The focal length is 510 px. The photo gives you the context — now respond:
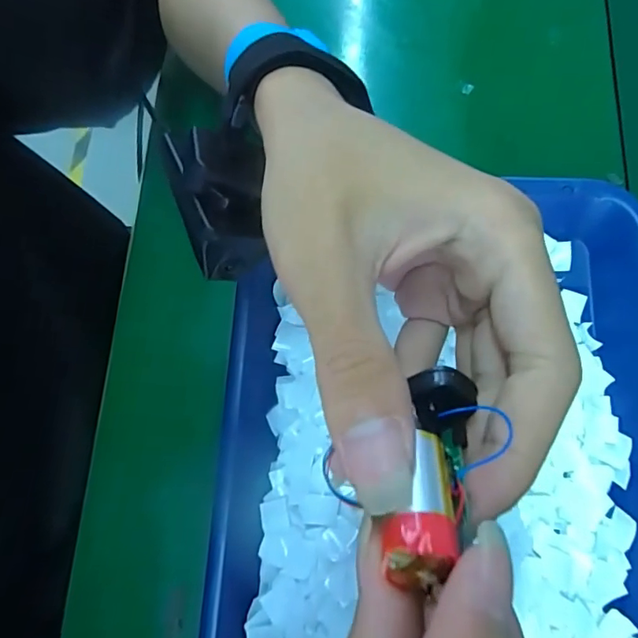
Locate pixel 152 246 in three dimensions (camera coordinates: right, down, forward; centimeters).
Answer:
(-11.3, -5.0, 35.9)

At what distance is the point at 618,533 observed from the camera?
0.281m

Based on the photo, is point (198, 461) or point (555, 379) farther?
point (198, 461)

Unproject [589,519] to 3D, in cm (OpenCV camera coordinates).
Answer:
(15.3, 11.3, 28.5)

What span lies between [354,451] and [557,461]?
0.758 ft

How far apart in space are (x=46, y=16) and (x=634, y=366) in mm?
373

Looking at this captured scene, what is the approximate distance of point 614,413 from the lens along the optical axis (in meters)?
0.294

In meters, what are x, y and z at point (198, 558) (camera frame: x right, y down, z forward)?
(-0.071, 0.145, 0.337)

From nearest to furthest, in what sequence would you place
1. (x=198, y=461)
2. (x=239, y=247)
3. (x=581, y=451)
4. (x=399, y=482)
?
(x=399, y=482), (x=239, y=247), (x=581, y=451), (x=198, y=461)

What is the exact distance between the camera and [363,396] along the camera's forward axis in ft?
0.372

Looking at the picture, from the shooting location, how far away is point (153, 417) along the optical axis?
371 millimetres

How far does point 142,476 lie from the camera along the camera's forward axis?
36.2 centimetres

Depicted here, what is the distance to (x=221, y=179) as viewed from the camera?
19.9 cm

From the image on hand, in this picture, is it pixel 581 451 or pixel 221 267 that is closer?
pixel 221 267

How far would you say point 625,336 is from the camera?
0.302 metres

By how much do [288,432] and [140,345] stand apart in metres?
0.130

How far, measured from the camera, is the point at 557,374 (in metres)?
0.117

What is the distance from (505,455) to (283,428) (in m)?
0.212

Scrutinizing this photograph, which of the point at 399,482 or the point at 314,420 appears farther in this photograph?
the point at 314,420

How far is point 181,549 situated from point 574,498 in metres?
0.239

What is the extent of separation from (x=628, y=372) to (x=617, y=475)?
60 millimetres

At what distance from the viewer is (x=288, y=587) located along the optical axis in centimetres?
29.3

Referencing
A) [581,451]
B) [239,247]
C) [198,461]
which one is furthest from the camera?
[198,461]
